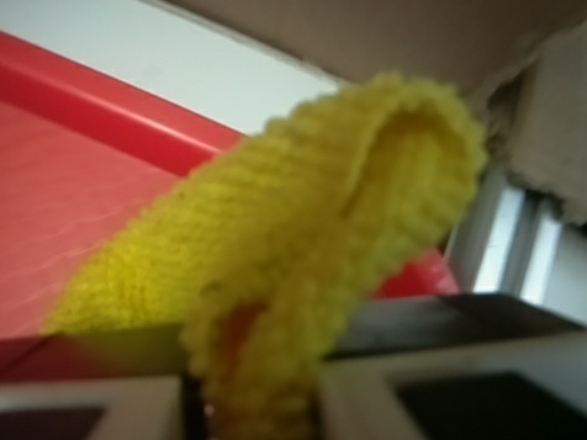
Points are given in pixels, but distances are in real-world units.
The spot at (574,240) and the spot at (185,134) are 7.2 in apart.
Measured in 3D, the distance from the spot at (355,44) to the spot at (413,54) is 0.8 in.
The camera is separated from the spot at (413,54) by 5.5 in.
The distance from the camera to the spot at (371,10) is 5.0 in.
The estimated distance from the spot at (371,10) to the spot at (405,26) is 0.5 in.
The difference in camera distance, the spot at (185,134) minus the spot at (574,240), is -2.9 in.
